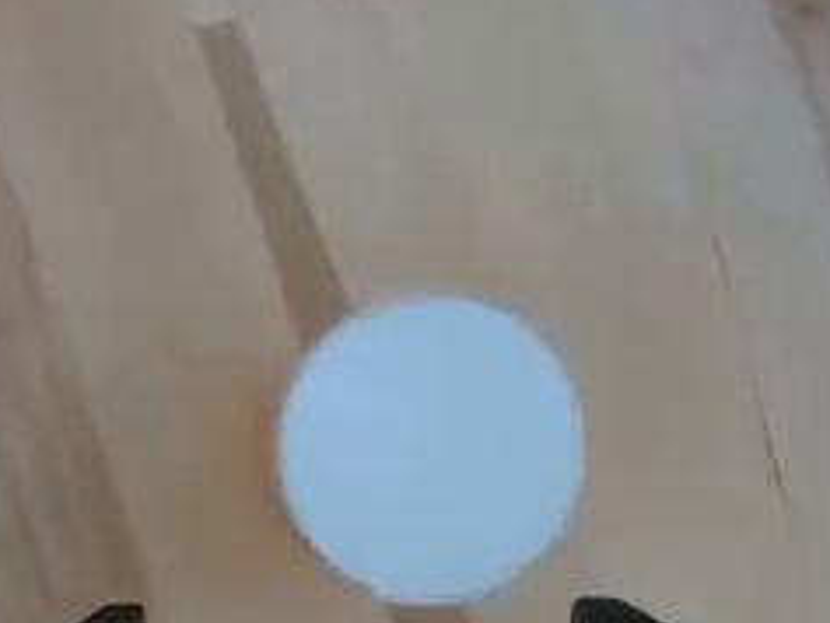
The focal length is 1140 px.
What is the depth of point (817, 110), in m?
0.243
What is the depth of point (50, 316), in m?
0.223
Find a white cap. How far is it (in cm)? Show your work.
Position in the image: (432, 446)
Endpoints: (430, 295), (430, 603)
Size in pixels = 603 - 295 = 308 px
Real size ≈ 4.5 cm
Distance from the camera = focal length * real size / size in pixels = 1140 * 4.5 / 308 = 16.7 cm
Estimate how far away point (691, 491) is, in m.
0.241
